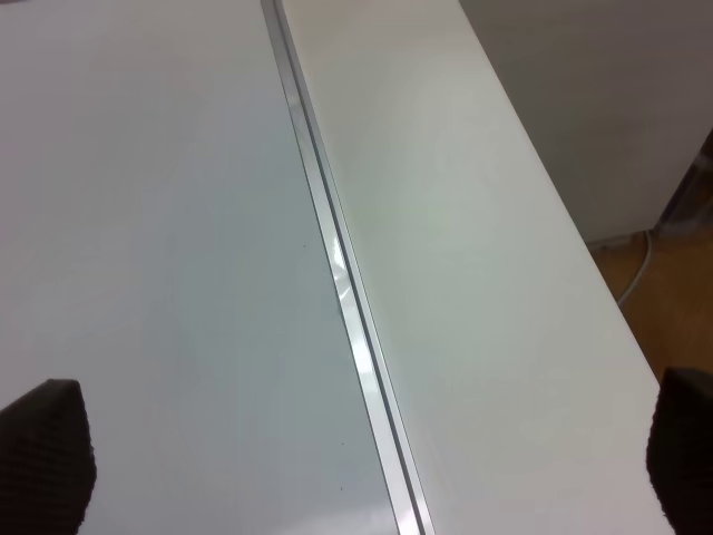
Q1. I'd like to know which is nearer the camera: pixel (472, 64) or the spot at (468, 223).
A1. the spot at (468, 223)

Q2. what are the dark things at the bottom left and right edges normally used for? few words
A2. gripping and holding objects

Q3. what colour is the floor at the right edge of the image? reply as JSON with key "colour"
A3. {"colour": "brown"}

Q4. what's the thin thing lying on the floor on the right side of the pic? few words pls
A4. a pale cable

